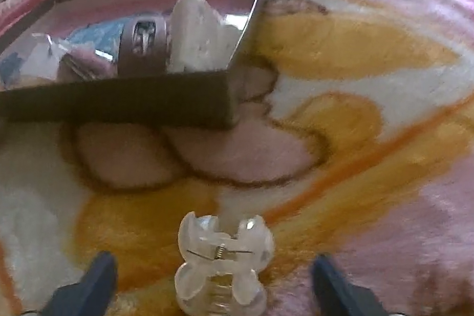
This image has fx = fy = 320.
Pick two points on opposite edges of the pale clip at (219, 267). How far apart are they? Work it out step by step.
Real span ≈ 2.8 cm
Opposite edges: (183, 264), (259, 271)
Span in pixels = √((259 − 183)² + (271 − 264)²) = 76 px
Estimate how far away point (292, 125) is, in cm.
17.5
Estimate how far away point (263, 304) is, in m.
0.108
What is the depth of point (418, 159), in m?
0.144
